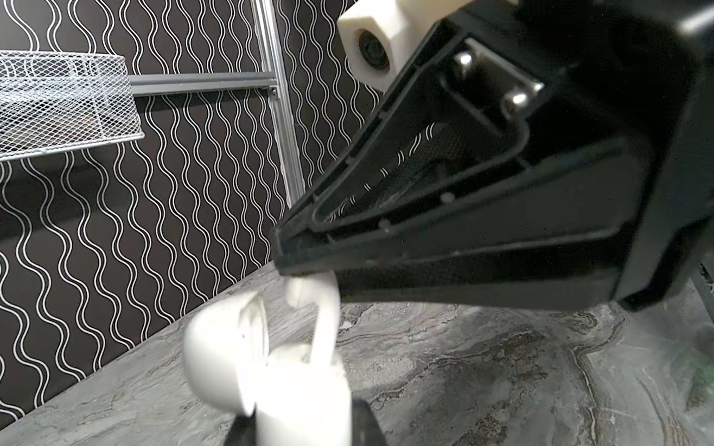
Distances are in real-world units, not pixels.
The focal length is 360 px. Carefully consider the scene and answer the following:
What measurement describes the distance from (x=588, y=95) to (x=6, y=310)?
2.155 feet

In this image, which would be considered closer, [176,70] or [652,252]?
[652,252]

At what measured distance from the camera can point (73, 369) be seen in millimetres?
514

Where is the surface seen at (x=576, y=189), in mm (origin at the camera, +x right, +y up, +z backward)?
(38, 6, -70)

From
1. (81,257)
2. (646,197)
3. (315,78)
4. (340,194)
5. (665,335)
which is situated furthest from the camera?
(315,78)

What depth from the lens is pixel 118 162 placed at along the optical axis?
22.67 inches

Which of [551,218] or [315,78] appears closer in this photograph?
[551,218]

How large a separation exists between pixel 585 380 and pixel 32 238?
0.709 metres

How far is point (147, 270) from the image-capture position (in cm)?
61.8

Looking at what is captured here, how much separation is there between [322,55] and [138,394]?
711mm

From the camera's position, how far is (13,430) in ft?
1.328

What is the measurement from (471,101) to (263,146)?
0.834 m

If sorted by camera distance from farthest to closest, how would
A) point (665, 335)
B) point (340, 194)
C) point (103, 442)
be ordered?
point (665, 335) > point (103, 442) > point (340, 194)

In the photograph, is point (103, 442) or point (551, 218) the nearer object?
point (551, 218)

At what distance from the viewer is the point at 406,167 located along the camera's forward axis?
0.403 ft

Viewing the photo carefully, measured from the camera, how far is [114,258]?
0.569 metres

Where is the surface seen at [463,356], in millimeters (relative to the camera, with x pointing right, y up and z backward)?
(121, -146, -453)

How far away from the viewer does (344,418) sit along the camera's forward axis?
0.243ft

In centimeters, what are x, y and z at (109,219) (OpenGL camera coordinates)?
(-41.9, 0.5, -56.3)

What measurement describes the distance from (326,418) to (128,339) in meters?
0.665

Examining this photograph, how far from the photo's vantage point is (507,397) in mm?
389

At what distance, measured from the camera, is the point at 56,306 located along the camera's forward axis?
49.6 cm

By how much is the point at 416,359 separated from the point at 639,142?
427 millimetres
